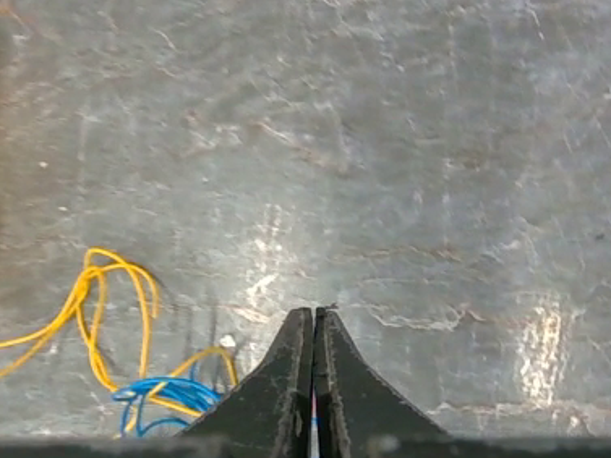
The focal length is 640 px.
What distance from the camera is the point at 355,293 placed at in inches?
11.21

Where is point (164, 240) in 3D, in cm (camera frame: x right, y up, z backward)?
(-6.9, -0.6, -31.3)

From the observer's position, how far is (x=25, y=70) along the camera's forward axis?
0.338 meters

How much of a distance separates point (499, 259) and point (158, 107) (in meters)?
0.178

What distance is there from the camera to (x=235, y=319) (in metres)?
0.301

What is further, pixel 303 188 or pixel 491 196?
pixel 303 188

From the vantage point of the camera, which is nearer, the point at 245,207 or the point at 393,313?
the point at 393,313

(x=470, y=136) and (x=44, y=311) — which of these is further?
(x=44, y=311)

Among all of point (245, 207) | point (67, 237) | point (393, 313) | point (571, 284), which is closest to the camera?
point (571, 284)

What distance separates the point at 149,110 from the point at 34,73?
72 millimetres

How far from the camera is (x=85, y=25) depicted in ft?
1.076

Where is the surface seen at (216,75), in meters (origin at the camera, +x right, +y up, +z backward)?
(-0.042, 0.073, -0.307)

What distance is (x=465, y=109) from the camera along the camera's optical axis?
10.76 inches

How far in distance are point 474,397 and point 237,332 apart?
112 millimetres

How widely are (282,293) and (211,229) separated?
0.047m

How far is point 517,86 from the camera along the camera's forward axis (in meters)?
0.267

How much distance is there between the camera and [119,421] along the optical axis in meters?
0.317

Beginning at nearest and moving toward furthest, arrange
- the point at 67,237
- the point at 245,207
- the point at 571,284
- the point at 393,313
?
the point at 571,284, the point at 393,313, the point at 245,207, the point at 67,237

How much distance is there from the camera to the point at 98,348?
321mm

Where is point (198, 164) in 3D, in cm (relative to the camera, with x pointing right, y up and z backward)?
(-5.1, 3.1, -30.8)

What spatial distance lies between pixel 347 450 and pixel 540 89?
23.2 centimetres

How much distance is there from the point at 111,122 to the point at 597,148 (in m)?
0.228

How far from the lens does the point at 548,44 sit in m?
0.264
